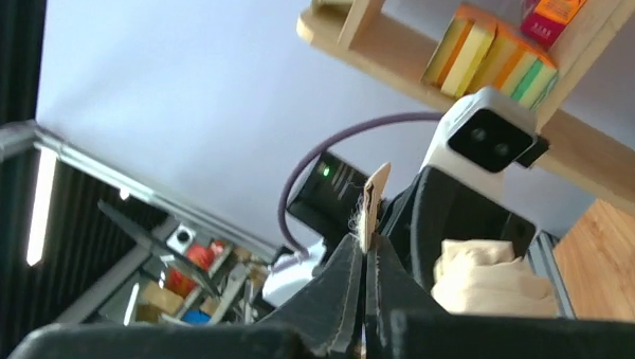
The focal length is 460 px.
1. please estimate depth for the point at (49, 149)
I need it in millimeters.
960 millimeters.
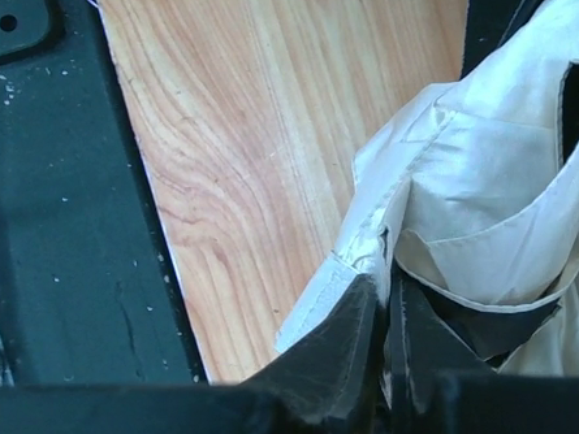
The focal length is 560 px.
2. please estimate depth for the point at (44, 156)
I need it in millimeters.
220 millimeters.
